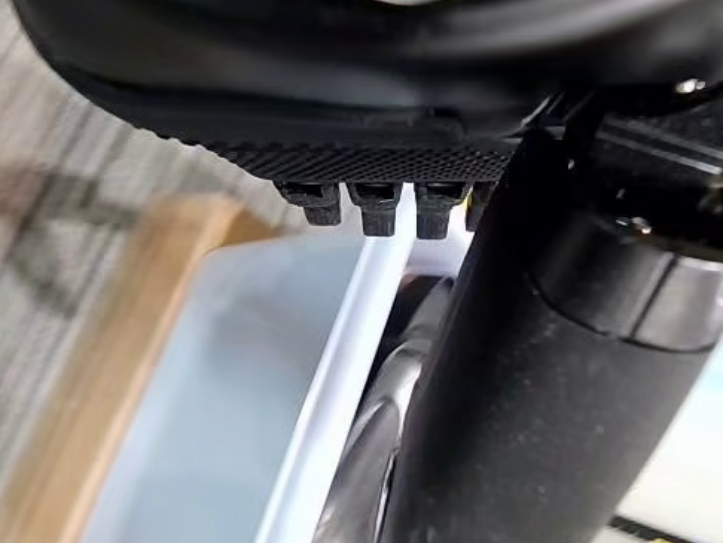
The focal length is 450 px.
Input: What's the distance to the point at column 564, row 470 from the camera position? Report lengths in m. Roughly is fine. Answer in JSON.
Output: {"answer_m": 0.08}
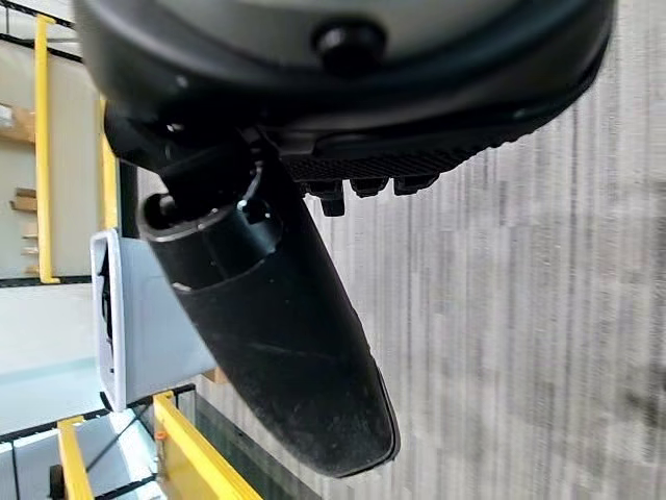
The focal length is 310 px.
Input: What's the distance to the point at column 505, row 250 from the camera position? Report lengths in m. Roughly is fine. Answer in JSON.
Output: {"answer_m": 0.58}
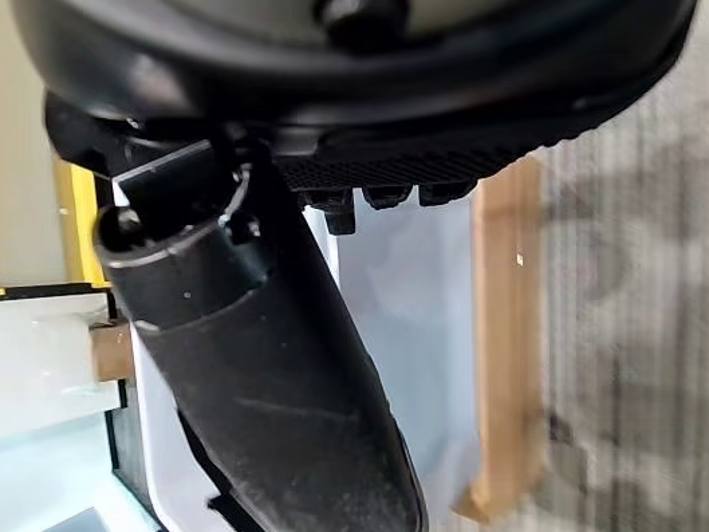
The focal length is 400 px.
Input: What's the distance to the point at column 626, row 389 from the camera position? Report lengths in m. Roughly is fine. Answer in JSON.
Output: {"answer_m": 0.56}
